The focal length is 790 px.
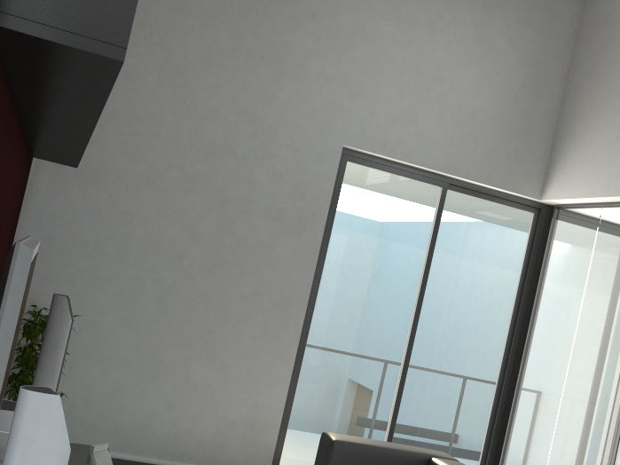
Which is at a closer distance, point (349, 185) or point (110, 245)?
point (110, 245)

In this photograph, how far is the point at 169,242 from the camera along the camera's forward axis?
5840 mm

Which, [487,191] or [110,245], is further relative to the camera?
[487,191]

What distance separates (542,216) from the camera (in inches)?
274

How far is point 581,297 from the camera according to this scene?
629cm

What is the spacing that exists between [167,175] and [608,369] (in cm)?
354

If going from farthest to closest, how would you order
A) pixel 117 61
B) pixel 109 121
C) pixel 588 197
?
pixel 588 197
pixel 109 121
pixel 117 61

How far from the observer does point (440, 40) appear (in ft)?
21.4

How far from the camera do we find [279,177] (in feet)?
20.0

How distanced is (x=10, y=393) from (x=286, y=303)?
2162 mm

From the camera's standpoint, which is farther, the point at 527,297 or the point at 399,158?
the point at 527,297

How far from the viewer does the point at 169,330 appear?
5845mm

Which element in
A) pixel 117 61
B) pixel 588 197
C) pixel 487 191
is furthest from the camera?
pixel 487 191

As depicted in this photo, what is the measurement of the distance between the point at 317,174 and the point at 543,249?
2.16 m

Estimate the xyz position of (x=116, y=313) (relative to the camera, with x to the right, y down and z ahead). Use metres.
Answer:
(-1.42, 0.60, 5.72)

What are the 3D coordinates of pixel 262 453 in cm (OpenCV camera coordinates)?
(-37, 172, 608)

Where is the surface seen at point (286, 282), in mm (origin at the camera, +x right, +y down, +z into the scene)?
(-181, 392, 6133)

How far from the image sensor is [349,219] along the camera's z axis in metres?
6.40

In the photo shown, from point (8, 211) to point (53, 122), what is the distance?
1.11 m

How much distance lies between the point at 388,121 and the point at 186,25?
1761mm

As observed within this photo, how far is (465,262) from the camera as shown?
676cm

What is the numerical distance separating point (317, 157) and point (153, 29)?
5.12 feet

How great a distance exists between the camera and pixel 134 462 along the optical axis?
18.7 feet
